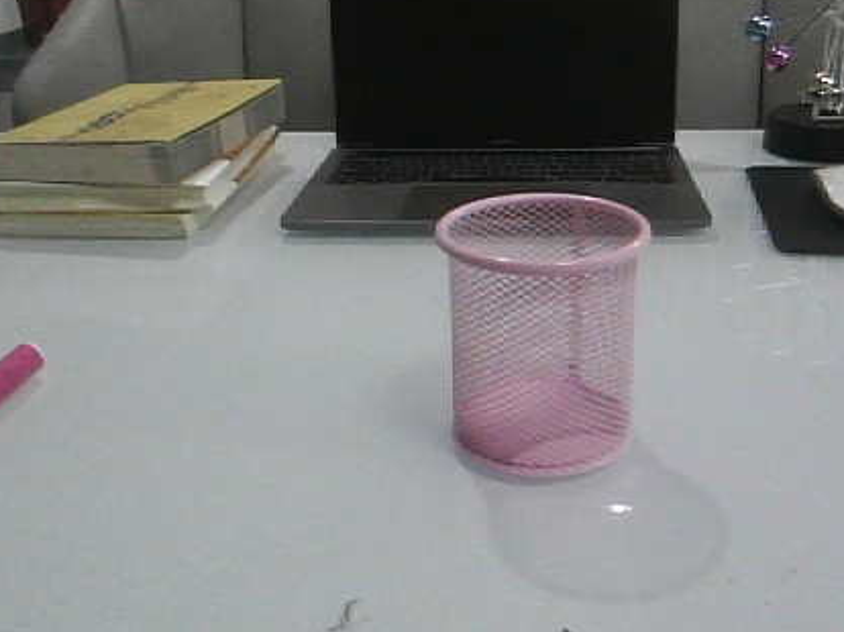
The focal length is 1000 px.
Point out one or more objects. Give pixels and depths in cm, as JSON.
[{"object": "pink highlighter pen", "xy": [27, 359], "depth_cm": 50.0}, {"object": "dark grey laptop", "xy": [482, 47], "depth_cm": 86.8}, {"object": "top yellow book", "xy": [170, 133], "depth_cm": 71.9}, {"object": "pink mesh pen holder", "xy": [545, 286], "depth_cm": 38.5}]
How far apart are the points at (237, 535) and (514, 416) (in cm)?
11.8
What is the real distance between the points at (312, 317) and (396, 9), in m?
0.389
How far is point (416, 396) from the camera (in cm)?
49.6
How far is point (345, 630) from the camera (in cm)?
34.0
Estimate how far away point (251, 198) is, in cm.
79.7
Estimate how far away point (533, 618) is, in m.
0.348
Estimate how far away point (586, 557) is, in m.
0.378
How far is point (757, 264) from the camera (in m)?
0.652
